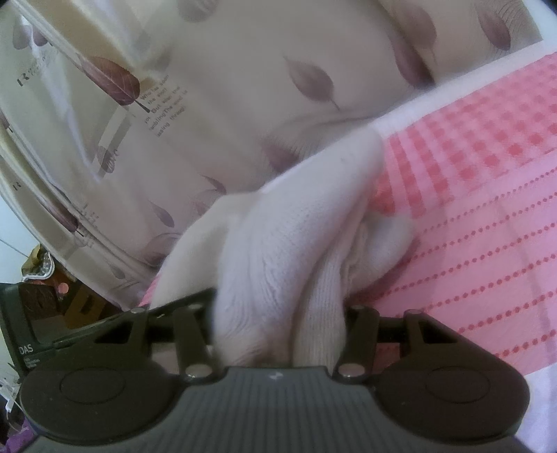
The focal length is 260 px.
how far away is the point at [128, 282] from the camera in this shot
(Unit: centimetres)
96.0 cm
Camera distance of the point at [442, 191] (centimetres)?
17.2 cm
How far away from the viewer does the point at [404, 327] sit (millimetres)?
73 mm
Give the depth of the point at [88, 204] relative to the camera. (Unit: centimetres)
57.7 cm
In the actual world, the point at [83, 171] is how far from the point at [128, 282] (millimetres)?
576 mm
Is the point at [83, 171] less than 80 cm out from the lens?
yes
